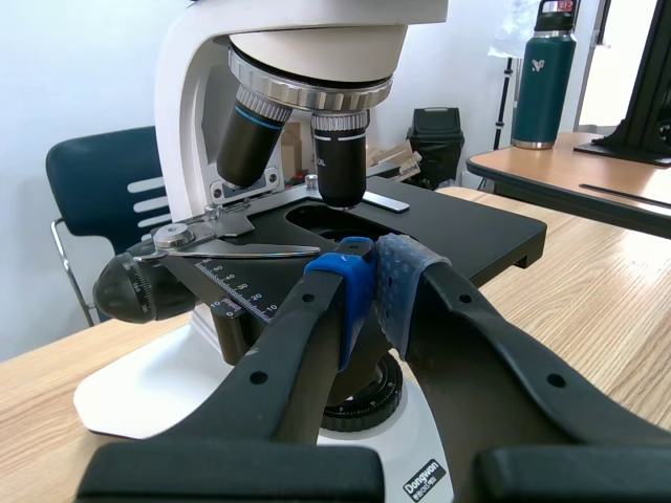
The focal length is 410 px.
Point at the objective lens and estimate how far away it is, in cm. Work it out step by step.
Position in the image: (341, 157)
Endpoints: (339, 115), (339, 206)
Apparent span = 206 - 115 = 91 px
Real span ≈ 4.0 cm
Distance from the camera = focal length × real span / apparent span = 410 × 4.0 / 91 = 18.0 cm
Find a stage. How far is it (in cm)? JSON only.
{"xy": [472, 236], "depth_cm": 18.2}
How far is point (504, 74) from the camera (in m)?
2.254
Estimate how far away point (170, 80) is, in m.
0.204
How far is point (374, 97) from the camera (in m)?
0.160
